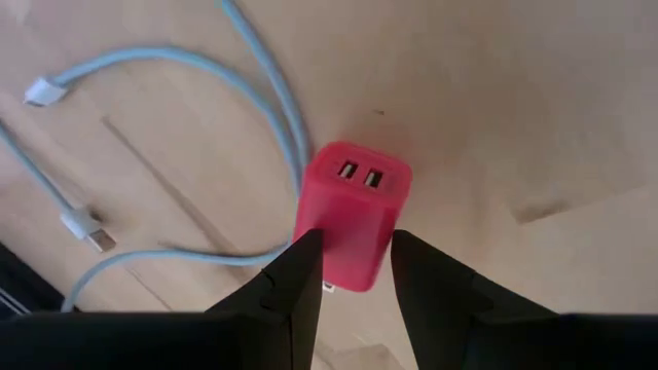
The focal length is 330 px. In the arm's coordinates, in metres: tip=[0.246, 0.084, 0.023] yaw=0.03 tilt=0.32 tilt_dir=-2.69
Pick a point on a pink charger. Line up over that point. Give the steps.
Pink charger: pixel (353, 214)
Where the gripper would land: (362, 246)
Offset right in the image ≈ -0.003 m
Offset up in the image ≈ 0.014 m
Image right, in the arm's axes = (cos(yaw), sin(yaw)) = (cos(0.03), sin(0.03)) = (1.000, 0.030)
Image up, in the arm's axes = (-sin(yaw), cos(yaw)) = (-0.030, 1.000)
Move = offset right · image right + offset up · image up = -0.003 · (1.000, 0.030) + 0.014 · (-0.030, 1.000) = (-0.003, 0.014) m
Goal = tip + move = (0.246, 0.084) + (-0.003, 0.014) = (0.243, 0.098) m
Distance to move = √((-0.003)² + 0.014²) = 0.014 m
Lined up already (within 0.02 m)? 0.014 < 0.02, so yes
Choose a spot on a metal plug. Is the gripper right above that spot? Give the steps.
Metal plug: pixel (86, 226)
Where the gripper would land: (362, 246)
Offset right in the image ≈ -0.166 m
Offset up in the image ≈ -0.040 m (as if seen from straight overhead; perspective puts the point's pixel above the landing spot)
Image right, in the arm's axes = (cos(yaw), sin(yaw)) = (cos(0.03), sin(0.03)) = (1.000, 0.030)
Image up, in the arm's axes = (-sin(yaw), cos(yaw)) = (-0.030, 1.000)
Move = offset right · image right + offset up · image up = -0.166 · (1.000, 0.030) + (-0.040) · (-0.030, 1.000) = (-0.165, -0.045) m
Goal = tip + move = (0.246, 0.084) + (-0.165, -0.045) = (0.081, 0.039) m
Distance to move = √((-0.165)² + (-0.045)²) = 0.171 m
Lined up (within 0.02 m)? 0.171 ≥ 0.02, so no
